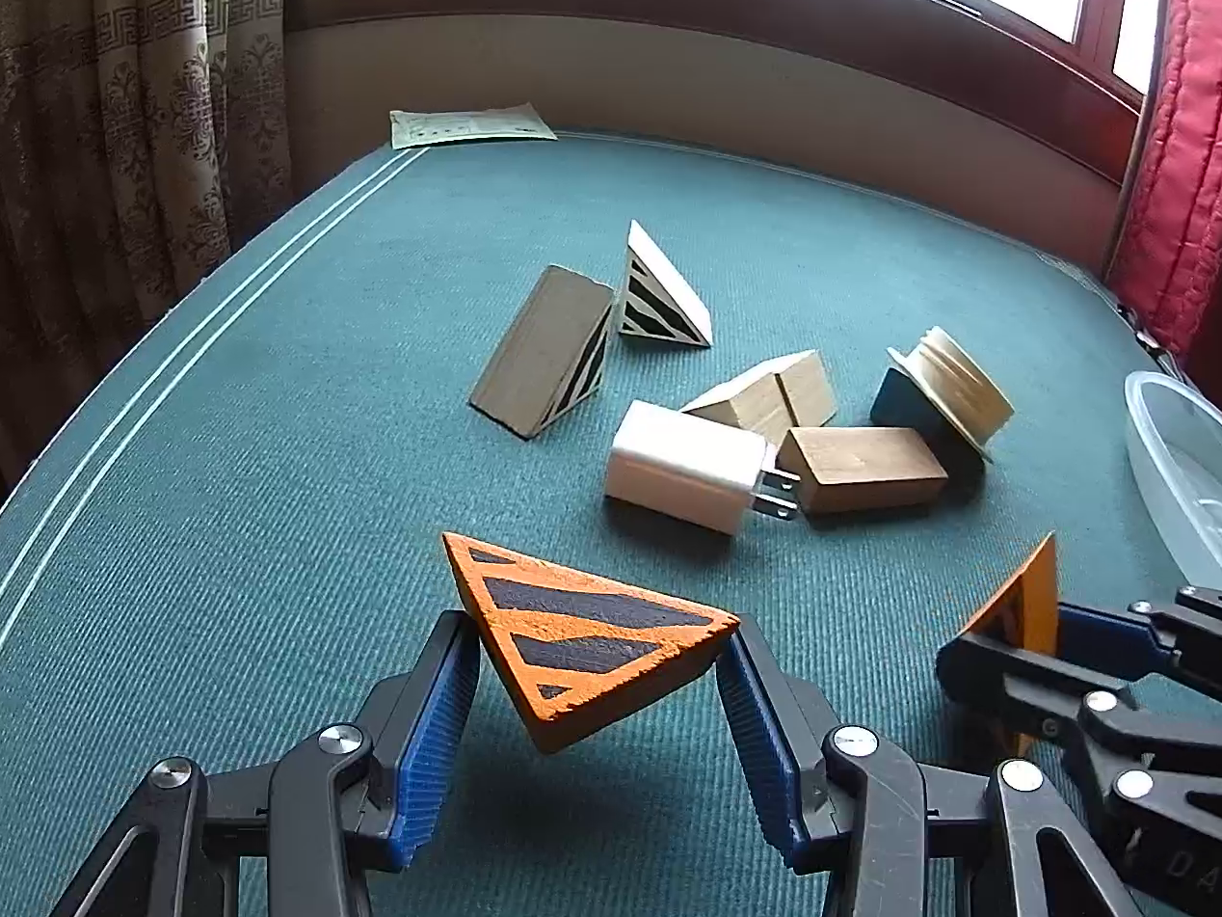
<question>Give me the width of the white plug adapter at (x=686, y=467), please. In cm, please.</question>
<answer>That'd be about 3.0 centimetres.</answer>
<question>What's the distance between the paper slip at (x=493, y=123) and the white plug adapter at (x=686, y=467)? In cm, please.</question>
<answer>It comes to 46.2 centimetres.</answer>
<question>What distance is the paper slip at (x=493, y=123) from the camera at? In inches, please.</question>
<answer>It's 18.8 inches away.</answer>
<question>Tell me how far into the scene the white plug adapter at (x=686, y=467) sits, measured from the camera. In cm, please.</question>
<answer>Roughly 16.5 centimetres.</answer>
